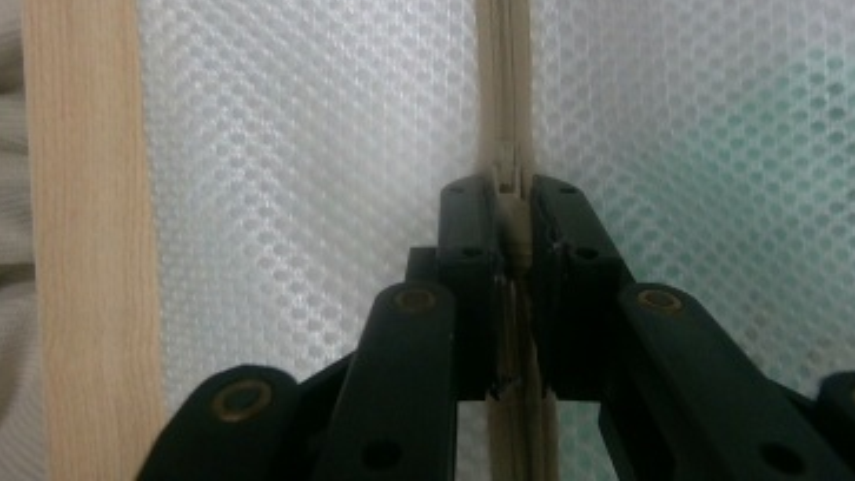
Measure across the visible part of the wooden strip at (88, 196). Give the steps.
Real size: about 3.3 cm
Edge pixels: (33, 200), (149, 193)
Size in pixels = sqrt((149 - 33)^2 + (200 - 193)^2) = 116 px
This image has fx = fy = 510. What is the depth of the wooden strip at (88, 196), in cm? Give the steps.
Depth = focal length * real size / size in pixels = 510 * 3.3 / 116 = 14.5 cm
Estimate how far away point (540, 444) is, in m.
0.096
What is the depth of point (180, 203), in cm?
13.5
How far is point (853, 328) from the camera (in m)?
0.094
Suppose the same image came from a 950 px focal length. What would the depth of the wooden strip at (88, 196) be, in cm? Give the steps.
Depth = focal length * real size / size in pixels = 950 * 3.3 / 116 = 27.0 cm
